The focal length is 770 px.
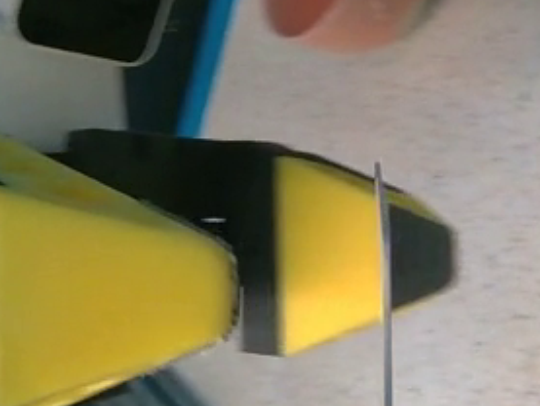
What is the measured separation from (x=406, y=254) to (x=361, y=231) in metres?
0.015

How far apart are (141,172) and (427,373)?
28.0cm

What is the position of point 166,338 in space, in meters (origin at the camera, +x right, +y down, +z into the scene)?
(-0.015, 0.021, 0.119)

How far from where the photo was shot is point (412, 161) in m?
0.479

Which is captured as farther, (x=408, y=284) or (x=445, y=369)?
(x=445, y=369)

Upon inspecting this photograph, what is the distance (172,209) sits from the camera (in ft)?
0.711

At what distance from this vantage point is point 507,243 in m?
0.399

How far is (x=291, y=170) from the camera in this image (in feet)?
0.702

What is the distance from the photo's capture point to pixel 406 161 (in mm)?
483

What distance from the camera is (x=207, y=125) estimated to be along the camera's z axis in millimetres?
743

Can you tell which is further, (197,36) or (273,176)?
(197,36)

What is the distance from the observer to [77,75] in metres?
0.202

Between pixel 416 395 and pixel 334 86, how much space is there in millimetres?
239

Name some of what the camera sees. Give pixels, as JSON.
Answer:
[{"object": "credit card", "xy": [385, 303]}]

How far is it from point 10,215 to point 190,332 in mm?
31

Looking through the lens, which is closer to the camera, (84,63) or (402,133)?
(84,63)

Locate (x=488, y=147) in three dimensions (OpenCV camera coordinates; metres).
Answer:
(0.124, -0.032, 0.423)

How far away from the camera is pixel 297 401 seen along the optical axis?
54.2 centimetres
